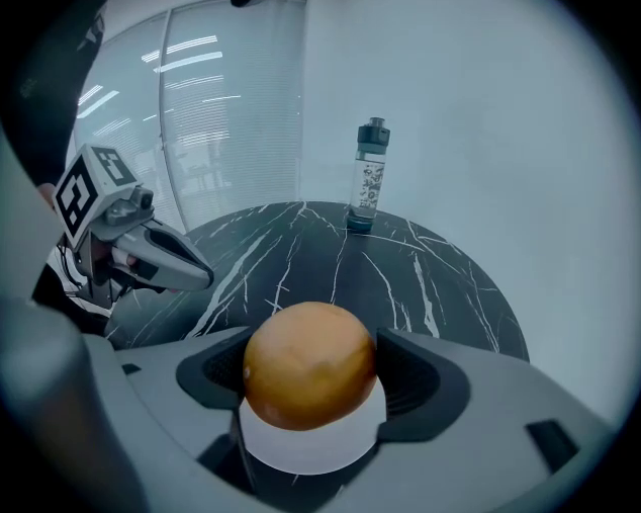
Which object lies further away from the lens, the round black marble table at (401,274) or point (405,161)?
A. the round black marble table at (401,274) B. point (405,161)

B

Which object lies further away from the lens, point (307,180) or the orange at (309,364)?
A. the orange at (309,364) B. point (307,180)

B

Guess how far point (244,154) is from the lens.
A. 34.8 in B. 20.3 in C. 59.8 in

A

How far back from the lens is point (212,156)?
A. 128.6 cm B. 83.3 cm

B

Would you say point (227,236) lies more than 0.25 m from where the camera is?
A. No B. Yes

B

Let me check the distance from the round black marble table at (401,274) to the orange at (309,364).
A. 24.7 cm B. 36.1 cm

A

